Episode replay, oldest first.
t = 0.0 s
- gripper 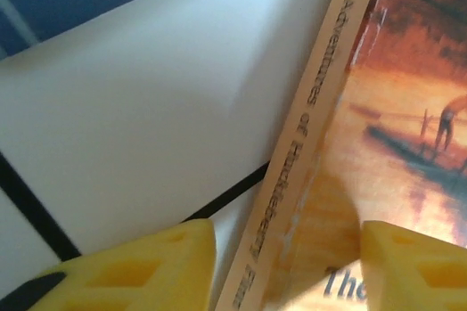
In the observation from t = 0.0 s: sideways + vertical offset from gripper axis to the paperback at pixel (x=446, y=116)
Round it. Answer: 4 cm to the right / 3 cm up
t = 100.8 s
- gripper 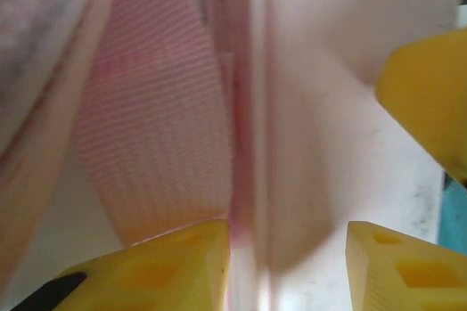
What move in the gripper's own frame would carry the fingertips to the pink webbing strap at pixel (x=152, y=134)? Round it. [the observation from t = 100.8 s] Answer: 3 cm to the left / 3 cm up / 0 cm back
